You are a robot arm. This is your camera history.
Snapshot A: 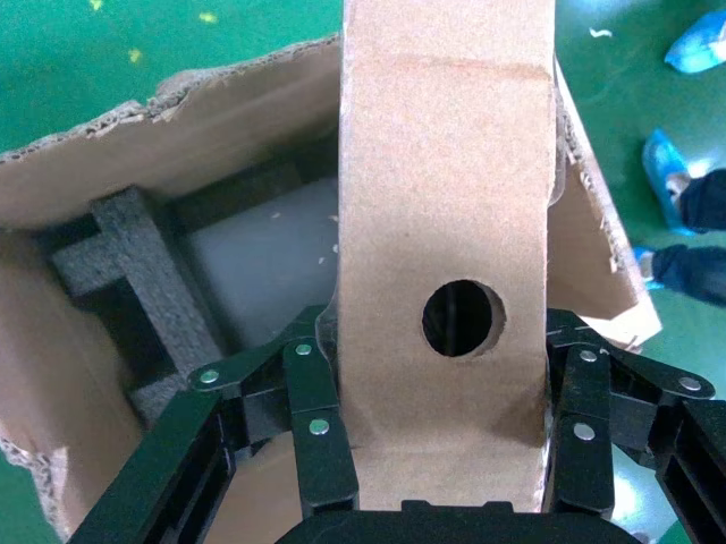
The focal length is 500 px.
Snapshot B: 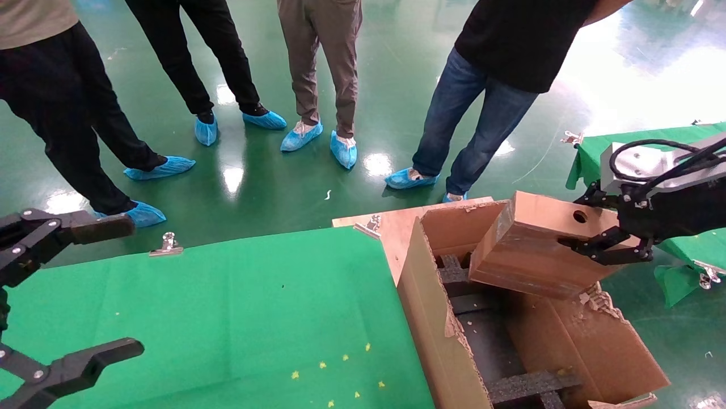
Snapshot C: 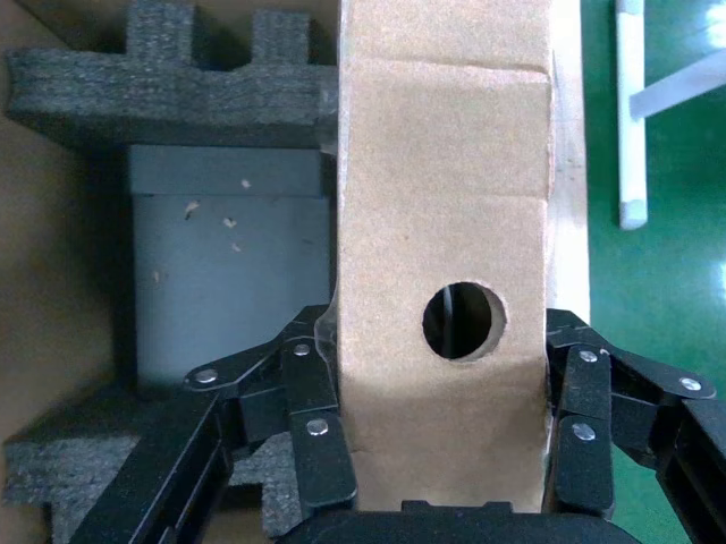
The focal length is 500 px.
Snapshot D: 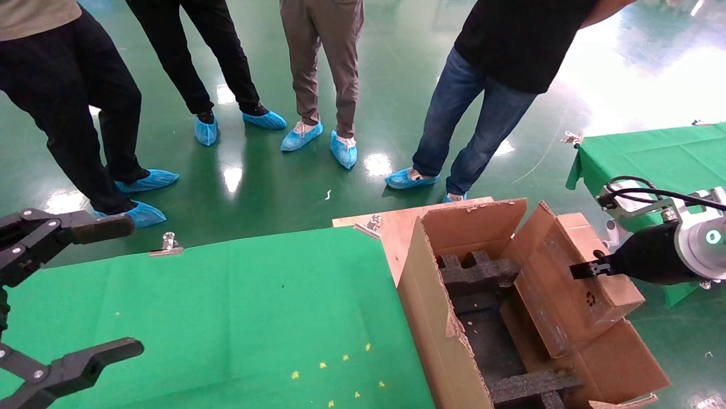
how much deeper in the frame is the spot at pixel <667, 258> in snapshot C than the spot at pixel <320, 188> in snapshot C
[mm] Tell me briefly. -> Something like 707 mm.
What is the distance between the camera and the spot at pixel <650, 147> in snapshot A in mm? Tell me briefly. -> The camera is 1258 mm from the spot at pixel <650, 147> in snapshot A.
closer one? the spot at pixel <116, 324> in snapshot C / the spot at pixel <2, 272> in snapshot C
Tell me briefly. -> Pretty sure it's the spot at pixel <2, 272> in snapshot C.
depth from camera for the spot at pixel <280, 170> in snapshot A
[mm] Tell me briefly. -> 560 mm from the camera.
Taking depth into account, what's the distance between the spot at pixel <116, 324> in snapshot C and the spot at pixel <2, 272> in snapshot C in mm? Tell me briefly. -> ~125 mm
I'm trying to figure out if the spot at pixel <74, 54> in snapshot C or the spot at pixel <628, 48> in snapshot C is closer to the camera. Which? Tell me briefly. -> the spot at pixel <74, 54> in snapshot C
